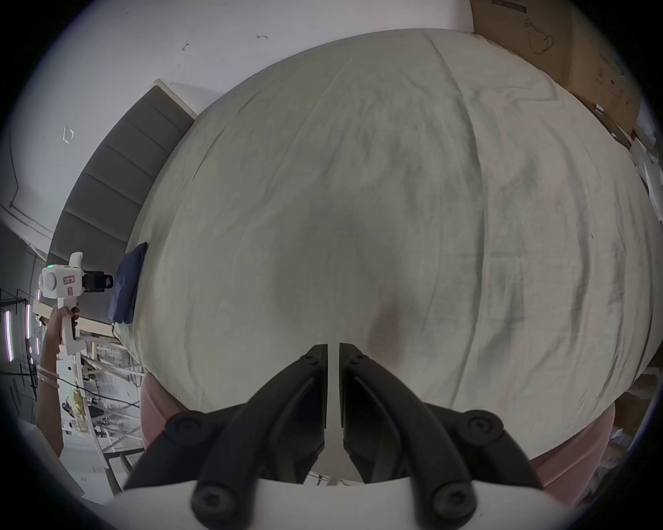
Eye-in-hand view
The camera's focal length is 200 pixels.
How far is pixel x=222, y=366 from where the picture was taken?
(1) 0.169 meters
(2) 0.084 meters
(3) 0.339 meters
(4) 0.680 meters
1
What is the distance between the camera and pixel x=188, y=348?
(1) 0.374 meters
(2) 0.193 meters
2
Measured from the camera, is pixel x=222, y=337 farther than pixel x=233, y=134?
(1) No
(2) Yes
1
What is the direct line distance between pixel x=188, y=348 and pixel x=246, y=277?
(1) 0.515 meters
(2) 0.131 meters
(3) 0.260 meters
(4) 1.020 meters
2
